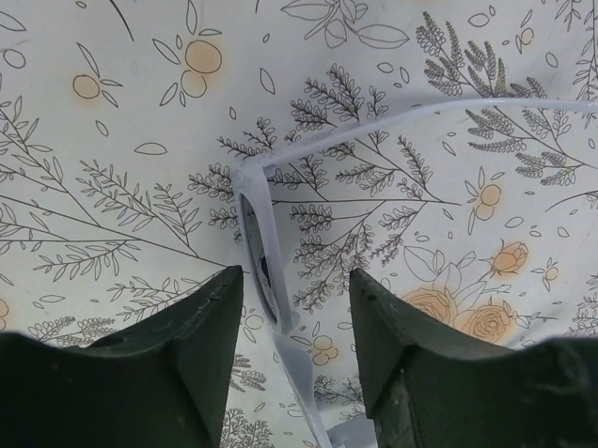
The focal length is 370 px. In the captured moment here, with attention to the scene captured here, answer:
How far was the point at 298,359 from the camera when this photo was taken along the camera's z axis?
0.181 metres

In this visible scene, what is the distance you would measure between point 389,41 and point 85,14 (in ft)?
0.358

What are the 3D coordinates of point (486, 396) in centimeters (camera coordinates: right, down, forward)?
(2.5, 2.3, 4.7)

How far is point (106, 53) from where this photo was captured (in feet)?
0.417

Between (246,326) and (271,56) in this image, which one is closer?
(271,56)

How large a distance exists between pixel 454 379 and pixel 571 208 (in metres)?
0.179

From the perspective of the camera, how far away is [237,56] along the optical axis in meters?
0.135

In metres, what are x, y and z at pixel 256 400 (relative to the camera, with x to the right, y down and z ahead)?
(-0.022, 0.090, 0.185)

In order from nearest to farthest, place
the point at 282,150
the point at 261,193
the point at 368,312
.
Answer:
the point at 368,312, the point at 261,193, the point at 282,150

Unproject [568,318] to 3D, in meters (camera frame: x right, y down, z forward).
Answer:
(0.154, 0.054, 0.206)

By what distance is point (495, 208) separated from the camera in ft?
0.572

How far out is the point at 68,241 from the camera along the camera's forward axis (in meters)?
0.144

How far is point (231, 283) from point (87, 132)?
0.077 metres

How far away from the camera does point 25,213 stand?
0.138 metres

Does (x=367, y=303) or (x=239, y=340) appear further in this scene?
(x=239, y=340)

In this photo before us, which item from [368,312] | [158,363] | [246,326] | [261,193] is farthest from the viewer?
[246,326]

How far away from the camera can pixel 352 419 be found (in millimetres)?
200

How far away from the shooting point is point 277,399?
0.614ft

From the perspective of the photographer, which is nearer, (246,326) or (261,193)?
(261,193)

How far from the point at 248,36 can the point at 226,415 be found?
17.5cm

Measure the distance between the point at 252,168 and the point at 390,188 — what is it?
0.203 ft

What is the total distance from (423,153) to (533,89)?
0.056m

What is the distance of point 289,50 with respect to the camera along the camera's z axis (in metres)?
0.137
